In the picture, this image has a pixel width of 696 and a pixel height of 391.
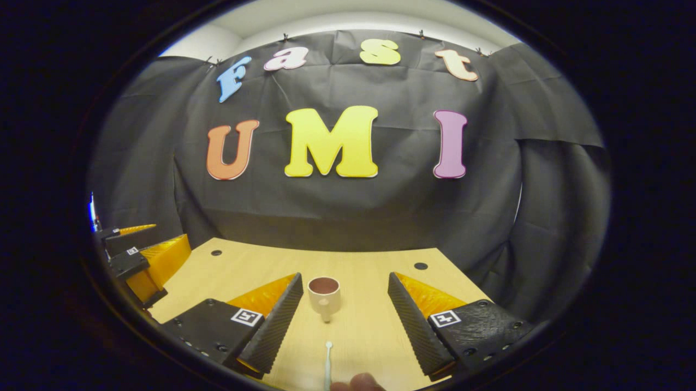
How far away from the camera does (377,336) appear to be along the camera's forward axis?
25.8 centimetres

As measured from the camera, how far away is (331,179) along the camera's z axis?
2.066 ft

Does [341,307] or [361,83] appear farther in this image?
[361,83]

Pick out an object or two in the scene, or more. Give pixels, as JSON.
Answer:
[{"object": "cup", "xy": [324, 294]}, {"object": "toothbrush", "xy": [327, 363]}]

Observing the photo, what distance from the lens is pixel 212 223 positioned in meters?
0.662

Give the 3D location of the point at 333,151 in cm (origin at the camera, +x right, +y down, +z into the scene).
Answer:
(-4.8, -17.8, 61.6)

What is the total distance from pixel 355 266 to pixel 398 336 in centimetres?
33.5

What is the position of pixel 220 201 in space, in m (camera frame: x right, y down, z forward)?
(-0.571, 0.015, 0.663)

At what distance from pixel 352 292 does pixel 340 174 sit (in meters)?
0.434

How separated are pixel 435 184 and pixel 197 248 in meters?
1.079

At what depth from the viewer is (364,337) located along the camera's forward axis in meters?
0.258

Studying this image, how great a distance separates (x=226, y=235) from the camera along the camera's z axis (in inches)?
26.90

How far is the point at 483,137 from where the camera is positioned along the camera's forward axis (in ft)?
1.849

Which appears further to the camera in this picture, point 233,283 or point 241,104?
point 241,104

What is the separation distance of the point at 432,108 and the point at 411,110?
93mm

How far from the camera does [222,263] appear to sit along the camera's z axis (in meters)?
0.512

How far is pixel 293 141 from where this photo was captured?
0.624 m

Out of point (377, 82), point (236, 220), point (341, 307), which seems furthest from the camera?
point (236, 220)
